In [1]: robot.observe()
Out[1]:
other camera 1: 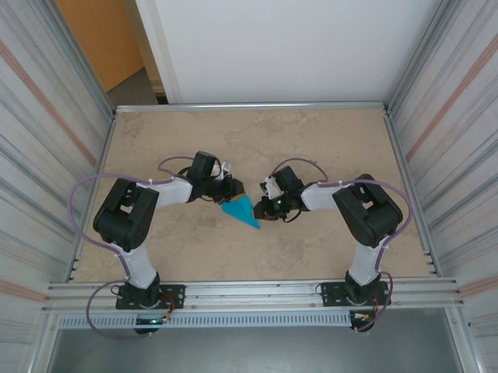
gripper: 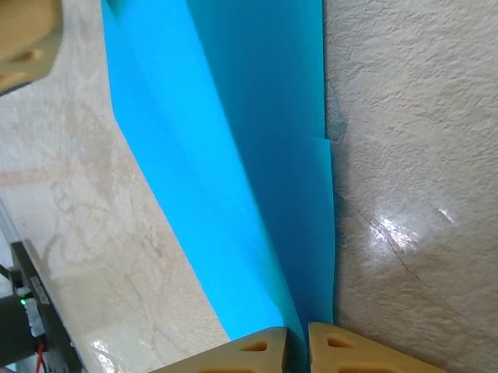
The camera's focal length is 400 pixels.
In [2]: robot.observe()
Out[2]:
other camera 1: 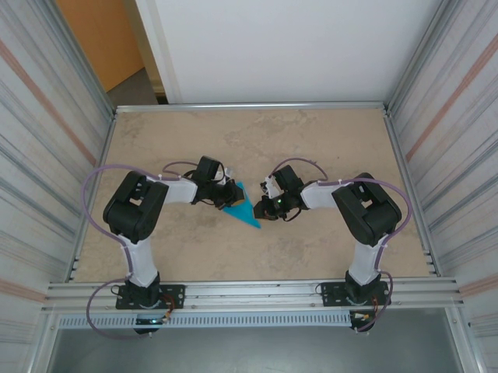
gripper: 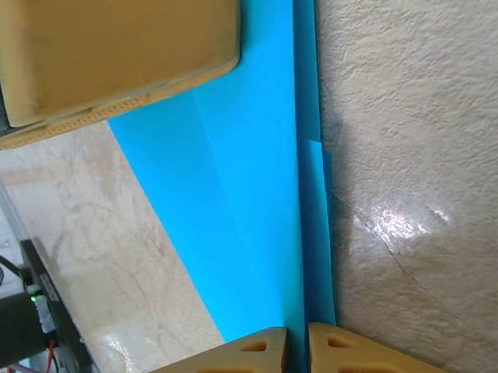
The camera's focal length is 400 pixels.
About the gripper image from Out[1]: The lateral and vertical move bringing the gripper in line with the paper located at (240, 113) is 0.01 meters left and 0.05 meters up.
